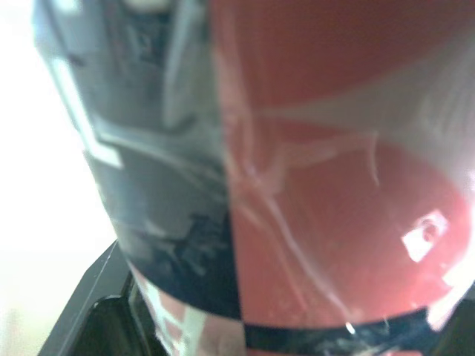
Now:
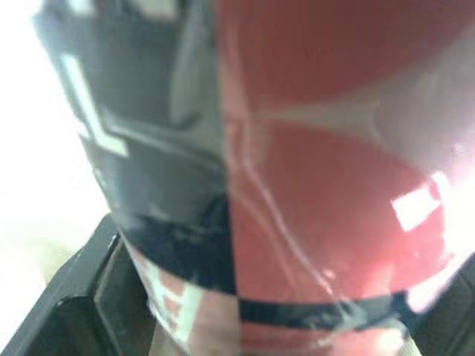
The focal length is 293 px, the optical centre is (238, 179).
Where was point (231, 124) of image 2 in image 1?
moved
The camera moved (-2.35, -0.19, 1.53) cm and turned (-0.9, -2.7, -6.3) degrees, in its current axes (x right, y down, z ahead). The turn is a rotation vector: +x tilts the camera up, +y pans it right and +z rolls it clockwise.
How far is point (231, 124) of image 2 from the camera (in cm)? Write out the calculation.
In image 1: it moved, so can't triangulate
Depth ≈ 5.2 cm
